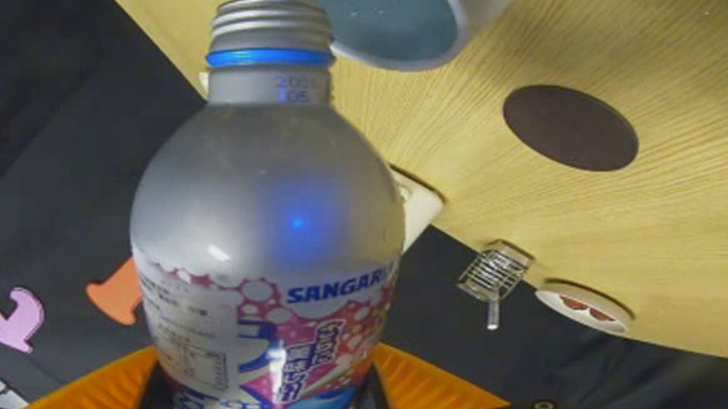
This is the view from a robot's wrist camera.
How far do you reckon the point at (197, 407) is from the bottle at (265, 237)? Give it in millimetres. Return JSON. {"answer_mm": 69}
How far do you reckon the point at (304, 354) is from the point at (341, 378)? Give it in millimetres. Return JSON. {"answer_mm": 21}
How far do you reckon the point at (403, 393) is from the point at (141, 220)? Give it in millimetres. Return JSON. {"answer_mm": 87}
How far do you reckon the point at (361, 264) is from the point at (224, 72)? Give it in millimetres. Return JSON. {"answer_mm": 56}
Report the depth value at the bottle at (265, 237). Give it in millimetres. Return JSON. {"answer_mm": 72}
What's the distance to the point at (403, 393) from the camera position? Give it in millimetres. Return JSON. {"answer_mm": 104}
